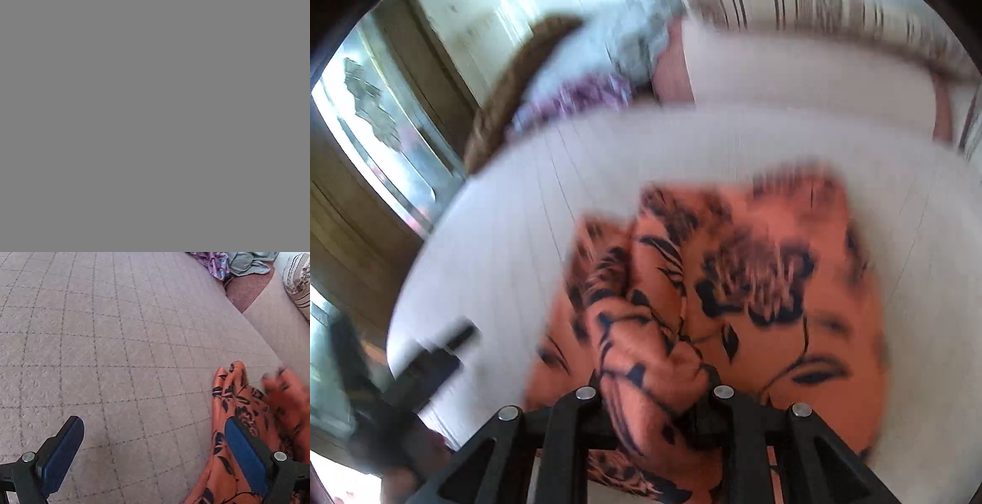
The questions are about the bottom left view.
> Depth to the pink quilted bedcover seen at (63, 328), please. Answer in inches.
6.2 inches
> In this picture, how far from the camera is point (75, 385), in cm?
14.0 centimetres
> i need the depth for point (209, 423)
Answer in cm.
20.3 centimetres
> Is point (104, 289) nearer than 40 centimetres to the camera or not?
yes
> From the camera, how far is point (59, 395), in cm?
12.7 centimetres
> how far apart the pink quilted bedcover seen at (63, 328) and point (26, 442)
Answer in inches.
4.3 inches
